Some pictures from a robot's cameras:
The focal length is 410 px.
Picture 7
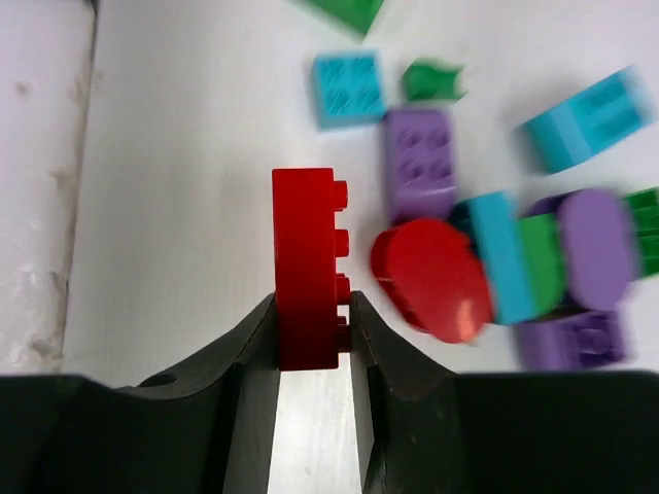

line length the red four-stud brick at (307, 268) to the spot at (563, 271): 15 cm.
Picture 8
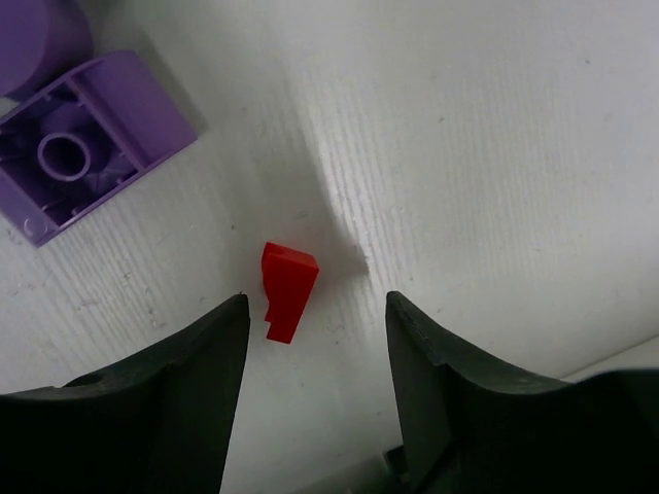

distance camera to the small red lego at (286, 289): 15 cm.
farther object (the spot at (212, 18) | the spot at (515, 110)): The spot at (515, 110).
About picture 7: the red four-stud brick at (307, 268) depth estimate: 12 cm.
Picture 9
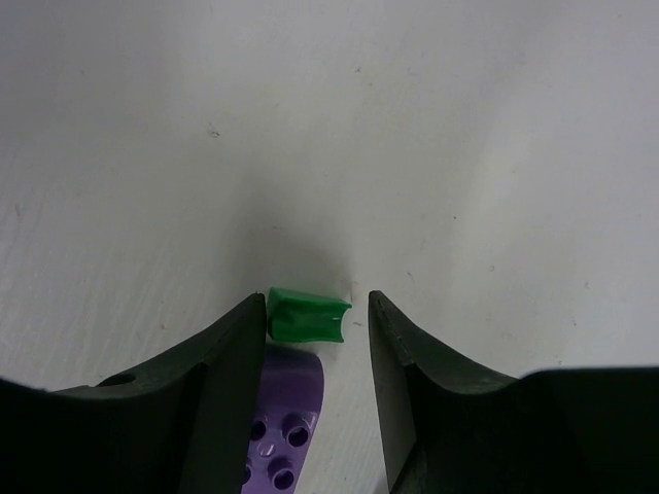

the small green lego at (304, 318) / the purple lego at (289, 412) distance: 3 cm.
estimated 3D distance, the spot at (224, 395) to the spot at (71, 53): 12 cm.
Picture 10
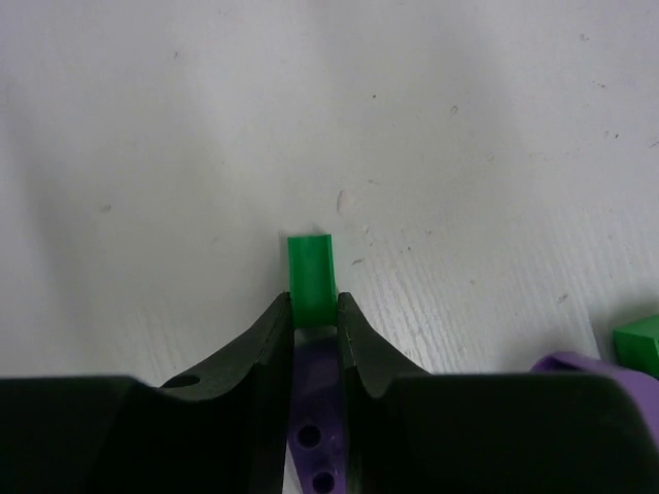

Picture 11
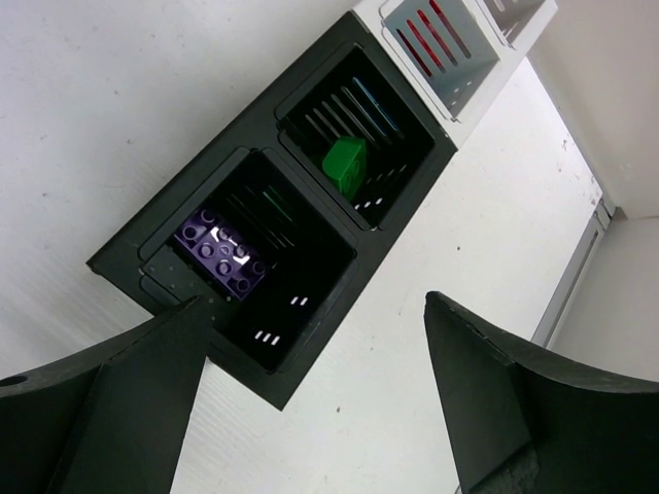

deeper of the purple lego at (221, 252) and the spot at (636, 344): The spot at (636, 344).
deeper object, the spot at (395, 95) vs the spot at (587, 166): The spot at (587, 166).
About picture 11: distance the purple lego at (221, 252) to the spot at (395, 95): 15 cm.
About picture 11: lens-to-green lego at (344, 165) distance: 27 cm.
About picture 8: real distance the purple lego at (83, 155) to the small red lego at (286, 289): 8 cm.
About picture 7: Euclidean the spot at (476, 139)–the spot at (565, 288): 9 cm.
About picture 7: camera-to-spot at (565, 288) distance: 20 cm.
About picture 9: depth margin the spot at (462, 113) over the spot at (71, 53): 5 cm.
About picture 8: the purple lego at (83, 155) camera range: 12 cm.
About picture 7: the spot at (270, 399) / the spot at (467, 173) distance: 17 cm.
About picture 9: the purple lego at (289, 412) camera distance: 14 cm.
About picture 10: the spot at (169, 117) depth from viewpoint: 15 cm.
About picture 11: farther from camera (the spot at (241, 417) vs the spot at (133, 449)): The spot at (241, 417).
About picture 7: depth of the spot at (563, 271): 20 cm.
